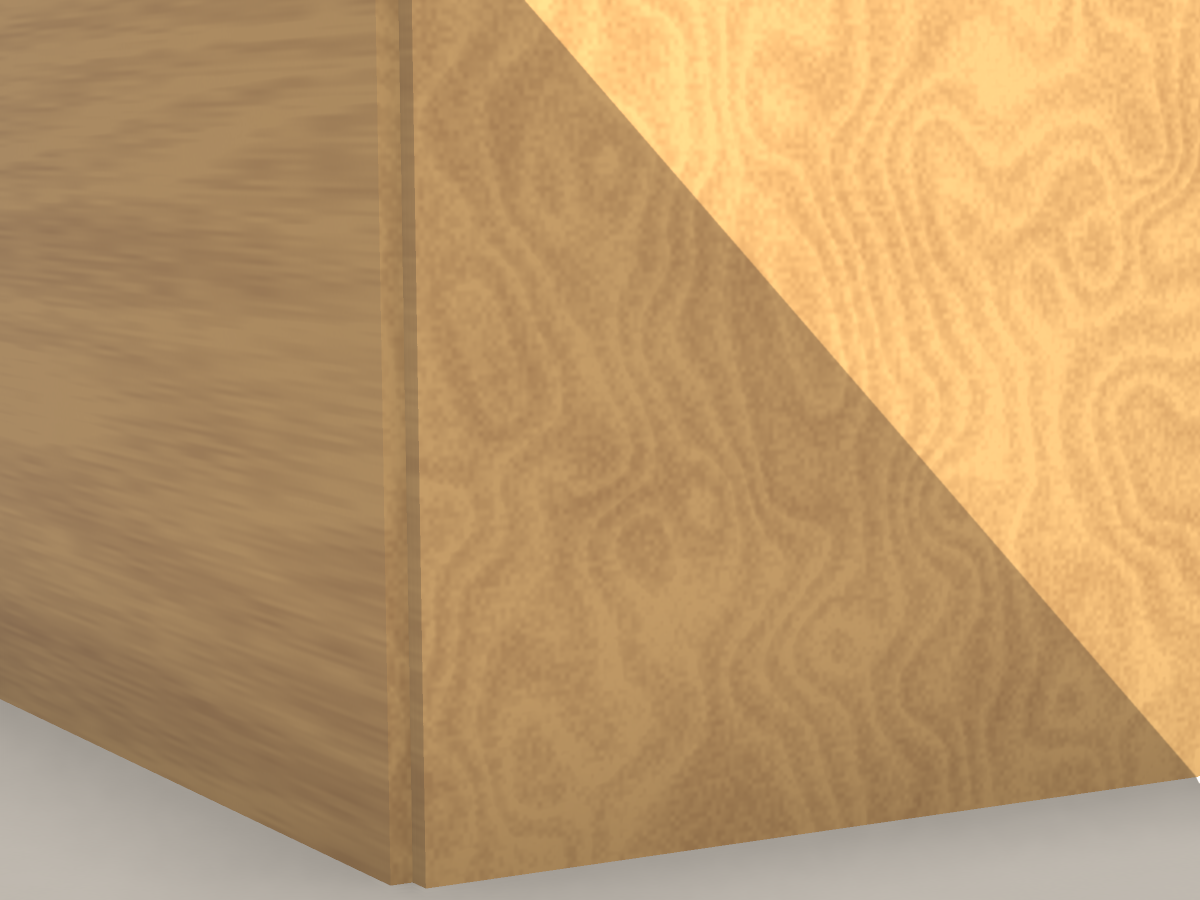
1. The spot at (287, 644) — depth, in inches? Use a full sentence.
The range from the camera to the spot at (287, 644) is 18.1 inches.
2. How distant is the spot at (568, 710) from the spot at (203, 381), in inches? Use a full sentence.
The Euclidean distance from the spot at (203, 381) to the spot at (568, 710) measures 3.4 inches.
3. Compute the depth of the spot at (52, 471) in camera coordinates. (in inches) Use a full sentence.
The camera sees the spot at (52, 471) at a depth of 21.5 inches.
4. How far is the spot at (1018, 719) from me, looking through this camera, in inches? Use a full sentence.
Relative to the camera, the spot at (1018, 719) sits at a depth of 19.0 inches.
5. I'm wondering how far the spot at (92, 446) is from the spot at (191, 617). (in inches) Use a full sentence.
The spot at (191, 617) and the spot at (92, 446) sit about 2.0 inches from each other.
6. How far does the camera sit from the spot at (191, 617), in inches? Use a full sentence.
Seen from the camera, the spot at (191, 617) lies at a depth of 19.4 inches.
